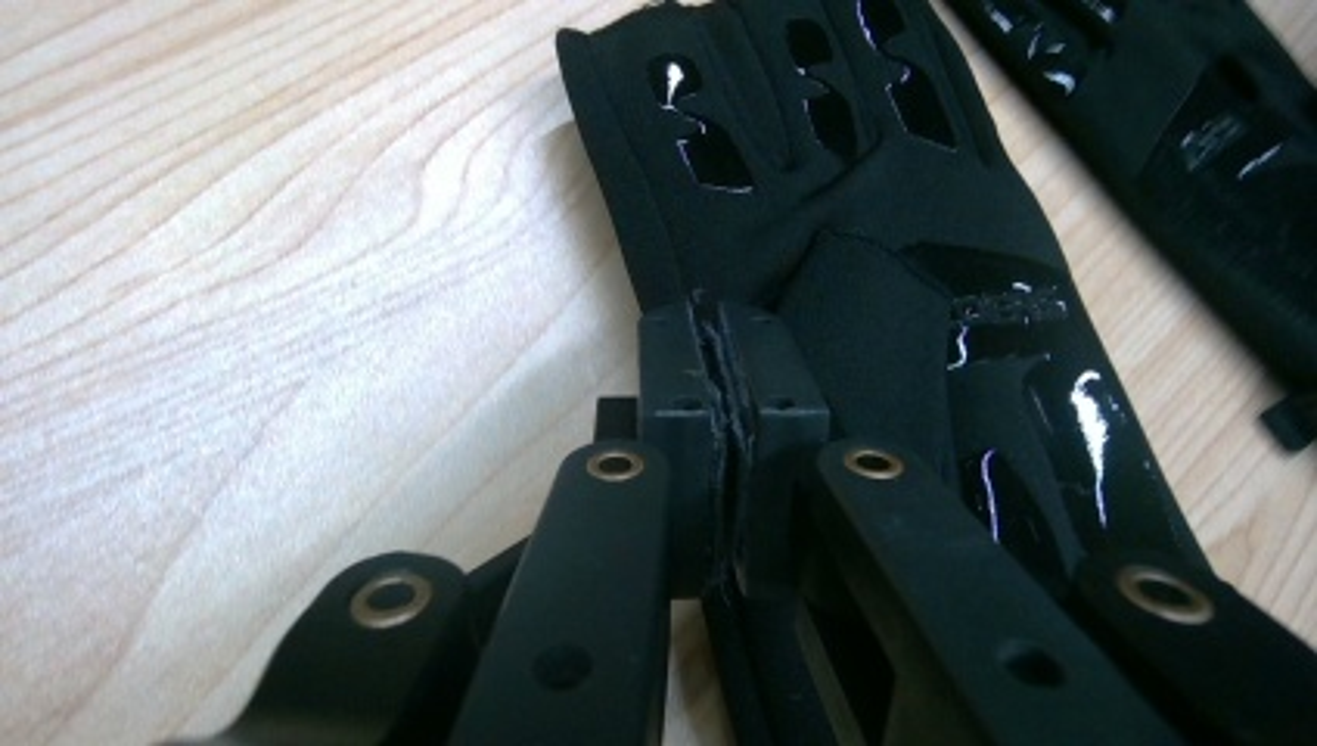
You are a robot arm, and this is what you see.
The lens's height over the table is 0.12 m.
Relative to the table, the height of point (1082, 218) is 0.00 m.
